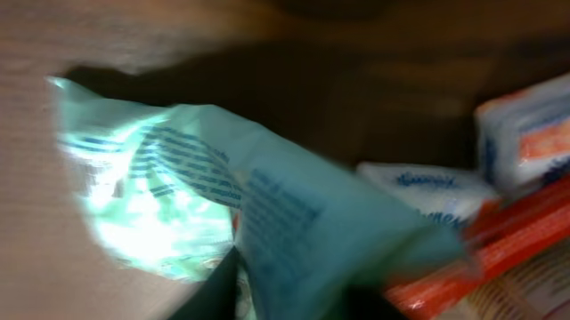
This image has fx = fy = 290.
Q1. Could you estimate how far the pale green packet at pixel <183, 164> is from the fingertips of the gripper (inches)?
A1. 1.8 in

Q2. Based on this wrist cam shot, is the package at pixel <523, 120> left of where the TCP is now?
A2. no

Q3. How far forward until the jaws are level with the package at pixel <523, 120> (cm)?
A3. 2.2 cm

